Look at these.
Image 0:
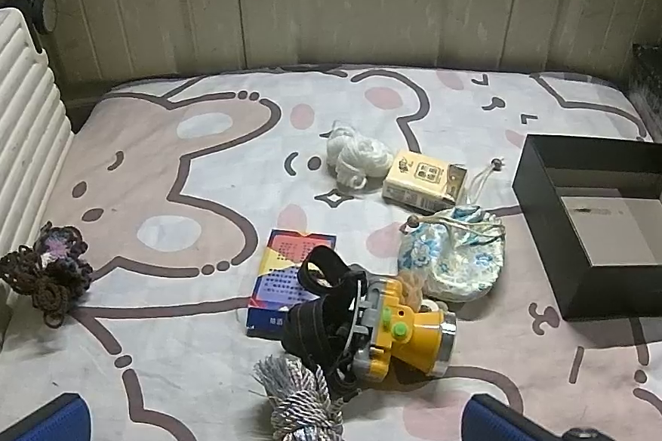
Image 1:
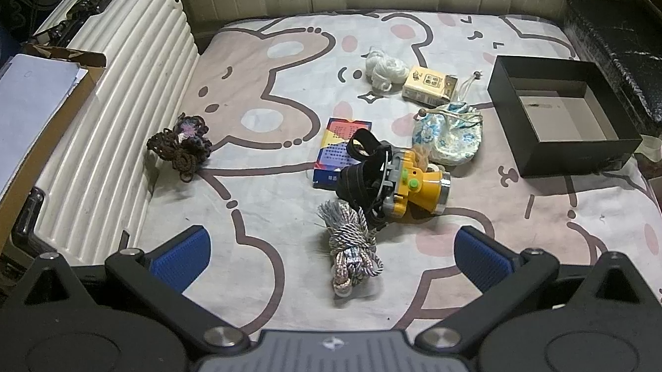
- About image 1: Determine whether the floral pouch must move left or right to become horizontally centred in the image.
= left
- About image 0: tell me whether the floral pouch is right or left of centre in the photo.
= right
